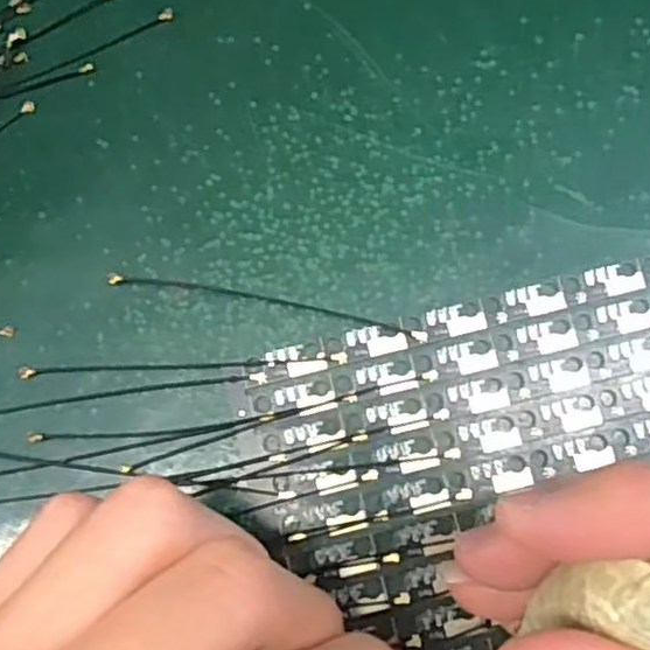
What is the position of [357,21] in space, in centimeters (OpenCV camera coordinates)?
(0.9, -7.9, 19.7)

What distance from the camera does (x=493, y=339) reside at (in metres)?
0.177

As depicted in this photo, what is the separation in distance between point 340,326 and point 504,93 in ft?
0.243

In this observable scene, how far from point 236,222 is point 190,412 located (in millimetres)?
49

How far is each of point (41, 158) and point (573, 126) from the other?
0.136 metres

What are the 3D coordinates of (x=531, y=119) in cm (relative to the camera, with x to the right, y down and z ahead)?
(5.3, -5.2, 19.0)

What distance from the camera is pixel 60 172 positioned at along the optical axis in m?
0.190

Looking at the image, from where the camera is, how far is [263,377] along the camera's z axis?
0.175m

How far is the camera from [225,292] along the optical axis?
18.3 cm

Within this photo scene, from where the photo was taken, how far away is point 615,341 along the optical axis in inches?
6.92

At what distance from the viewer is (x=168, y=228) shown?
0.187 m

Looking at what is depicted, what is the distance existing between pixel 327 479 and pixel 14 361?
0.082 m

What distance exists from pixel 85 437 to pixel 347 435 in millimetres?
63

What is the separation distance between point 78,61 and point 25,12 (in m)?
0.019

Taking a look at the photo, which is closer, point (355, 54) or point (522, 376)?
point (522, 376)

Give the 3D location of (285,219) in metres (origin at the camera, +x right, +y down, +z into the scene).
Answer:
(-0.010, -0.026, 0.186)

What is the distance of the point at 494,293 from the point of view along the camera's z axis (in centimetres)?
18.0

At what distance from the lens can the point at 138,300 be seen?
0.183m

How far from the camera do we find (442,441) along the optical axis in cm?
17.1
